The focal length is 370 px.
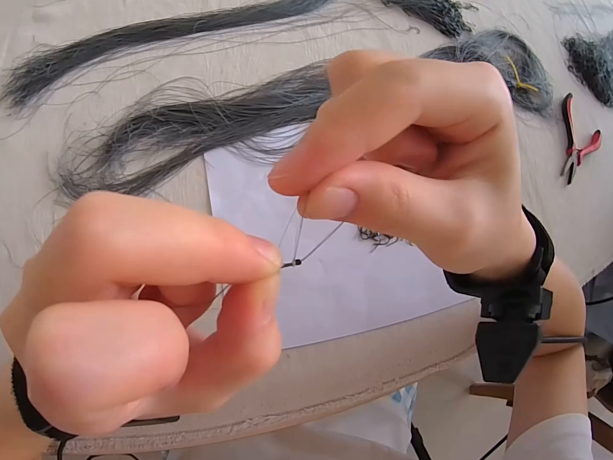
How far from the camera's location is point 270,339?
10.1 cm

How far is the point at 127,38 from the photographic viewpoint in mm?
297

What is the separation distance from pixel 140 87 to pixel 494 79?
0.986ft

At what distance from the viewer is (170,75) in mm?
302

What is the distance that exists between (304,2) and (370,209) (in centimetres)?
32.3

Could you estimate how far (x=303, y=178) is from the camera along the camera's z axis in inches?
3.61

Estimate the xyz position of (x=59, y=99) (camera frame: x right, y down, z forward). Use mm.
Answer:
(-232, -125, 277)

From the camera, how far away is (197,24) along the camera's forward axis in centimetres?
31.2

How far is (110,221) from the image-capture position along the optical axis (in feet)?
0.200

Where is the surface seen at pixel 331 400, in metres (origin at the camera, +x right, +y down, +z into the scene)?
(0.027, 0.139, 0.280)

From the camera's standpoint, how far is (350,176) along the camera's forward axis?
0.307ft

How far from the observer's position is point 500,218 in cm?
11.8

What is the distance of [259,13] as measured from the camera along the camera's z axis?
319 millimetres

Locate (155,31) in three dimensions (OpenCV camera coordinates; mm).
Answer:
(-142, -198, 304)
